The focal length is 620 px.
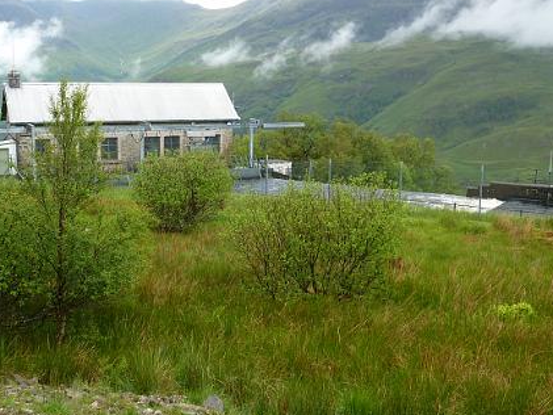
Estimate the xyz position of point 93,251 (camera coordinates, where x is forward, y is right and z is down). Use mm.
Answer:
(8353, -2511, 605)

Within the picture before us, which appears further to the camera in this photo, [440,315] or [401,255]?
[401,255]

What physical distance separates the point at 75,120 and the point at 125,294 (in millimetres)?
3237

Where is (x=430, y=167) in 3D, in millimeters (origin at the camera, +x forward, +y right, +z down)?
(76285, 18247, -4790)

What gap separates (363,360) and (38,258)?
14.6 feet

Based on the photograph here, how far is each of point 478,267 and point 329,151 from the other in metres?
38.7

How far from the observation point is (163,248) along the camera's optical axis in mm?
14098

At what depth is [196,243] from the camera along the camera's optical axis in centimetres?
1502

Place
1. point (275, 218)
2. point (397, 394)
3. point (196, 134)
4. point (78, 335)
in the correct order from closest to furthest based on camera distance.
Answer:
point (397, 394)
point (78, 335)
point (275, 218)
point (196, 134)

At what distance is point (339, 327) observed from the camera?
8.95m

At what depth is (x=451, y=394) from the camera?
674 cm

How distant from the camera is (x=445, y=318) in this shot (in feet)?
31.9

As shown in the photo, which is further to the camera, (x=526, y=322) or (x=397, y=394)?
(x=526, y=322)

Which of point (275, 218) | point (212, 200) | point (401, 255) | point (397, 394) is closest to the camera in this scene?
point (397, 394)

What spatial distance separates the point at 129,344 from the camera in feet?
27.0

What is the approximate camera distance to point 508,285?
1194cm

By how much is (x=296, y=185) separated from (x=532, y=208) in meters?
27.1

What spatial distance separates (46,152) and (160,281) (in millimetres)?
3637

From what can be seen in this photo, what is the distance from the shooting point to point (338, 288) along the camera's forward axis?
10545 mm

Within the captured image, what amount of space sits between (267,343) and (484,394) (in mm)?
2836

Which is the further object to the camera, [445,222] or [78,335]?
[445,222]

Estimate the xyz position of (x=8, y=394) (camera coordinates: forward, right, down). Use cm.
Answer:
(593, -265, 185)

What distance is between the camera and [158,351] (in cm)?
772
